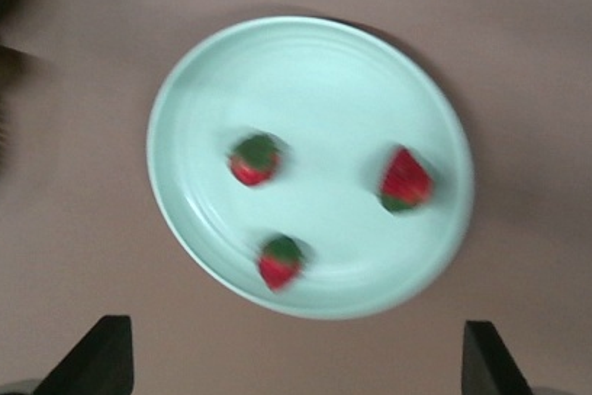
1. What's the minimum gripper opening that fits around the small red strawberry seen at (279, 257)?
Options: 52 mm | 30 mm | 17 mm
30 mm
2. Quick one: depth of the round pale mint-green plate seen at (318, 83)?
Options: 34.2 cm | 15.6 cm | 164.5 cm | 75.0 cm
34.2 cm
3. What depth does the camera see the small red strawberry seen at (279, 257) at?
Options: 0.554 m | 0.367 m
0.367 m
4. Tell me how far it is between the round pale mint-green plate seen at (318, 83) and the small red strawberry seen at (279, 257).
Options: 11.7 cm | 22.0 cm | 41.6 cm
11.7 cm
